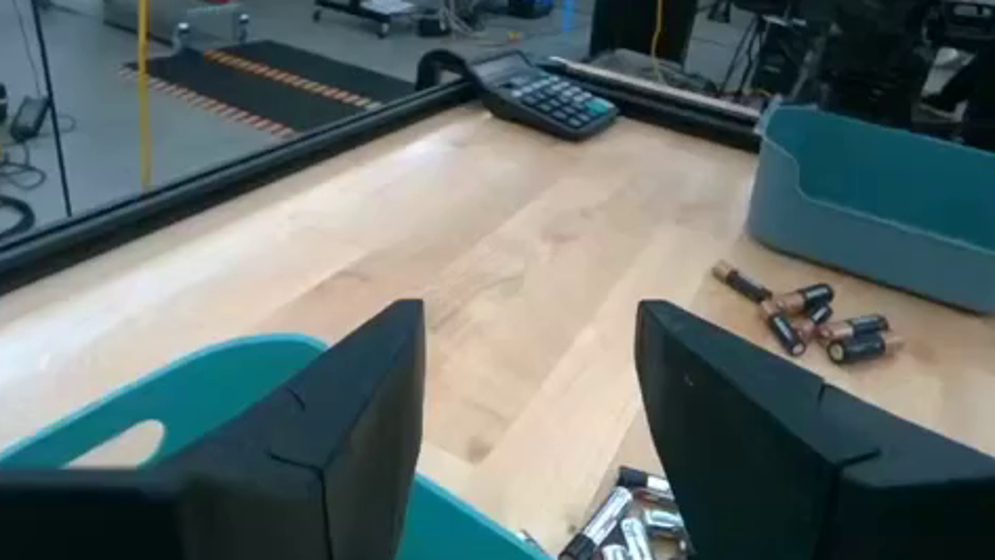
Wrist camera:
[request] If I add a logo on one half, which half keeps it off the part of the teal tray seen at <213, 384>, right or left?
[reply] right
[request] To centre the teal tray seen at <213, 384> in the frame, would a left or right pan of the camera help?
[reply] left
